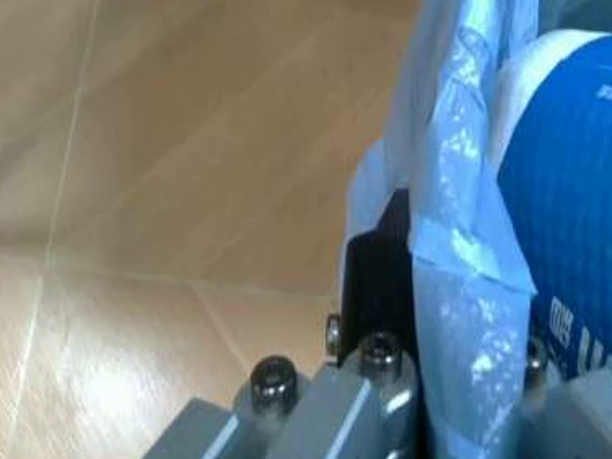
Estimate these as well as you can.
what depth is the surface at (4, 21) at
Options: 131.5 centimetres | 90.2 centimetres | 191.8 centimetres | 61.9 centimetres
90.2 centimetres
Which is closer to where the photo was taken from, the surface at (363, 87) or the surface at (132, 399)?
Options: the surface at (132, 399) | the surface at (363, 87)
the surface at (132, 399)
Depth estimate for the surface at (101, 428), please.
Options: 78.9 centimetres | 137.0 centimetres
78.9 centimetres
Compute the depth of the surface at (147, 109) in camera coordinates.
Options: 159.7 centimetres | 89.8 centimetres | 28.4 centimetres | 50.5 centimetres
89.8 centimetres
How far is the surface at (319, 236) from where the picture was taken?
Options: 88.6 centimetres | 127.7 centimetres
88.6 centimetres
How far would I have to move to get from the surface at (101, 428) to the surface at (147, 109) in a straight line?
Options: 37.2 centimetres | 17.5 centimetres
37.2 centimetres
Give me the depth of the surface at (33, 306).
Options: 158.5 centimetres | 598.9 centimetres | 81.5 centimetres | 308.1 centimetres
81.5 centimetres
